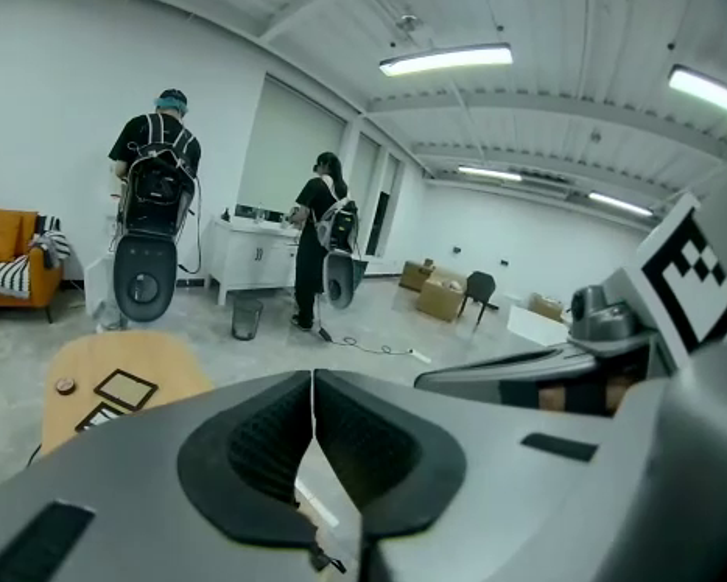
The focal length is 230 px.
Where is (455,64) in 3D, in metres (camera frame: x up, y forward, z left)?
(1.702, 1.344, -0.819)

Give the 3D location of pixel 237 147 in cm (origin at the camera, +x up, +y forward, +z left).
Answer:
(140.5, 179.9, 118.2)

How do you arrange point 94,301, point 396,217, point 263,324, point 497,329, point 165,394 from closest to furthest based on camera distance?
point 165,394 < point 94,301 < point 263,324 < point 497,329 < point 396,217

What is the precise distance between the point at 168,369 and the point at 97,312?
1341 millimetres

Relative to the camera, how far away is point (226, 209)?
1.944 m

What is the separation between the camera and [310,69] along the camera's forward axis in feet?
6.275

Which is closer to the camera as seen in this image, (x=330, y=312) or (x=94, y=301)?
(x=94, y=301)

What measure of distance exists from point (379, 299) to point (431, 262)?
190.5 centimetres

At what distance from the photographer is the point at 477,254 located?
499.3 cm

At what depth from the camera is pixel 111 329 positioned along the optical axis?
0.997 meters

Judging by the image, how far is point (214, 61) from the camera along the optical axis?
4.039 ft

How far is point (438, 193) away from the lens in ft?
16.915

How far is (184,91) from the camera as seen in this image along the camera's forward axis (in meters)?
1.174

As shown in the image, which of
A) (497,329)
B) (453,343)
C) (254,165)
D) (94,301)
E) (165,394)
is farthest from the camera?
(497,329)

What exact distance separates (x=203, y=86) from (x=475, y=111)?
3.165m

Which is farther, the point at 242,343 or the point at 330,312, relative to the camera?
the point at 330,312

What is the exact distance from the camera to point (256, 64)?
1557 mm

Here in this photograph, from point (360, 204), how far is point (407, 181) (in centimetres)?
137.1

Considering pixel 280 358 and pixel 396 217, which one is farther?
pixel 396 217

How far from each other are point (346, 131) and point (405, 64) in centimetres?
176.5

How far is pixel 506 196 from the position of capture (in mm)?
4544

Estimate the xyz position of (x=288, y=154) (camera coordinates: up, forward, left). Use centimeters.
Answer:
(165.0, 244.1, 85.4)

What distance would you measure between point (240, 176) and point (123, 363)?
2084 millimetres
